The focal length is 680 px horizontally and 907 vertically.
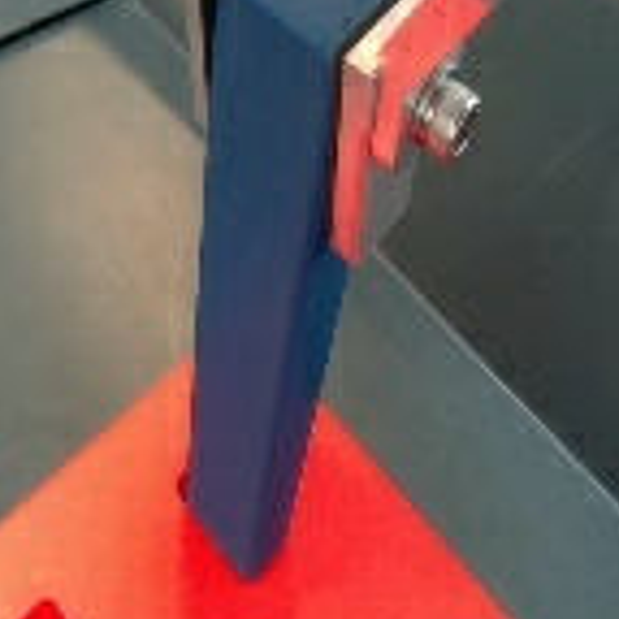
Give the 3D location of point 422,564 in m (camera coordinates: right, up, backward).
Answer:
(0.038, -0.066, -0.237)

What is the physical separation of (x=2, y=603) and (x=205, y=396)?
0.09 metres

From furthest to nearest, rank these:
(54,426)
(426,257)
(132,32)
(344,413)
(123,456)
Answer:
(132,32) → (426,257) → (344,413) → (54,426) → (123,456)

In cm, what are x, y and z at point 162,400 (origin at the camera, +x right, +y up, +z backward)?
(-5.5, -2.6, -25.0)

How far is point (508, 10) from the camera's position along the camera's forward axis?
308 mm

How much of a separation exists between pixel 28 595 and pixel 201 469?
0.06 metres

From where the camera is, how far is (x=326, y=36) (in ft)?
0.38

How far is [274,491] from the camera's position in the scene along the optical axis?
0.637 feet

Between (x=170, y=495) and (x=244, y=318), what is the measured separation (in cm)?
9.2

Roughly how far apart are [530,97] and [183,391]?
0.604 feet

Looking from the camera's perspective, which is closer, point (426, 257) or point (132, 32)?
point (426, 257)

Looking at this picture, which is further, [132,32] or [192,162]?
[132,32]

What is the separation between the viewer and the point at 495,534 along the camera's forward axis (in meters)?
0.30

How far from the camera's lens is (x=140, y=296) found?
335 millimetres

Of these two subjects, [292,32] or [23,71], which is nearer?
[292,32]

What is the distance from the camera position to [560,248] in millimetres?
317

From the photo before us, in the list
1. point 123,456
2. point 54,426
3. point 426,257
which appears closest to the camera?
point 123,456

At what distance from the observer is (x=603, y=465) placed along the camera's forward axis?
1.067 ft

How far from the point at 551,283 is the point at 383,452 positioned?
9.9 centimetres

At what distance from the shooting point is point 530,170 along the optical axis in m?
0.32

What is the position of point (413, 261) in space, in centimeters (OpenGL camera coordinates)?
(5.5, 1.9, -36.6)

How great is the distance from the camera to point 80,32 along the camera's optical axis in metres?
0.43

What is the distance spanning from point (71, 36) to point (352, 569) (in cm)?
32.7
